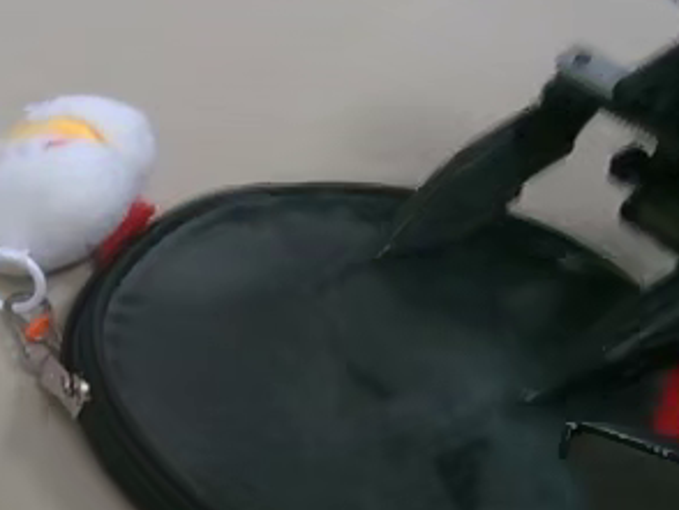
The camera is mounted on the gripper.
Input: Give me the depth of the spot at pixel (354, 349).
(a) 10 cm
(b) 26 cm
(c) 16 cm
Output: (b) 26 cm
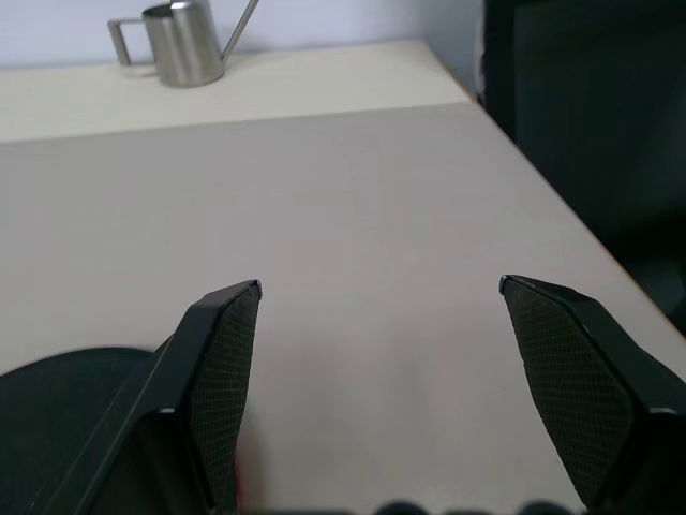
Input: Give me the depth of the spot at pixel (637, 472).
(a) 4 cm
(b) 6 cm
(c) 2 cm
Output: (b) 6 cm
